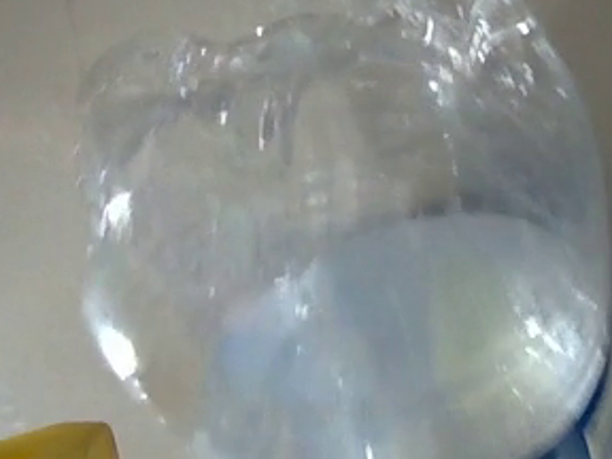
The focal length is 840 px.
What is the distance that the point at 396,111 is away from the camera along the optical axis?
12.1cm

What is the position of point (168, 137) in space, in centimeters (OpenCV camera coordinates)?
(-2.1, -1.5, 13.4)

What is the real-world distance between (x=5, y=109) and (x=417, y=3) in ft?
0.224

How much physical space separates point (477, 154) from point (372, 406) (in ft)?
0.158

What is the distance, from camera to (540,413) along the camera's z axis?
0.087m

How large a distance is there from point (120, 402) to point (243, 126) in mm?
66

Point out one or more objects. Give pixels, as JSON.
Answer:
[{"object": "blue-labelled bottle", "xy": [355, 296]}]

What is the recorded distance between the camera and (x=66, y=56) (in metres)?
0.132

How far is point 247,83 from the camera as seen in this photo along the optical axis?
128 millimetres

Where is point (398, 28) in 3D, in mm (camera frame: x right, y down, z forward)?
(14, -29, 120)

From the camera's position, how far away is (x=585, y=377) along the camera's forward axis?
9.0 cm

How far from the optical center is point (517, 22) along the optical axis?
0.384ft

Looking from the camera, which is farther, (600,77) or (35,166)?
(35,166)

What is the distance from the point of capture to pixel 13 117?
0.139m

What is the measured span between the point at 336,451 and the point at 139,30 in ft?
0.236

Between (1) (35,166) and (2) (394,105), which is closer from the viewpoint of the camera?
(2) (394,105)

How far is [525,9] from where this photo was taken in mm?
116
